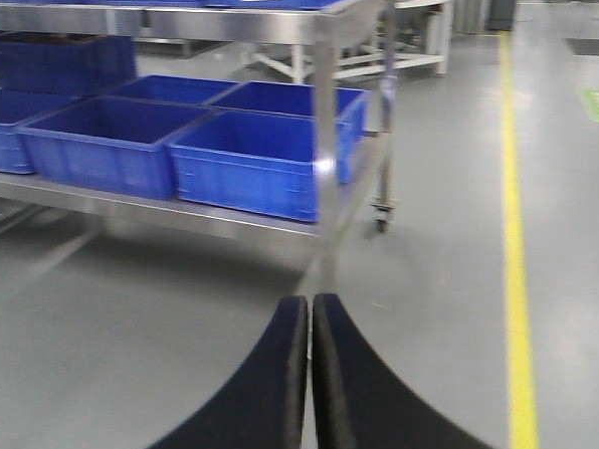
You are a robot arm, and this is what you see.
Euclidean distance the surface at (x=153, y=433) to the surface at (x=487, y=314) - 0.99 metres
distance from camera to the blue bin seen at (x=256, y=158) - 1.23 metres
the surface at (x=295, y=387) camera distance - 0.08 metres
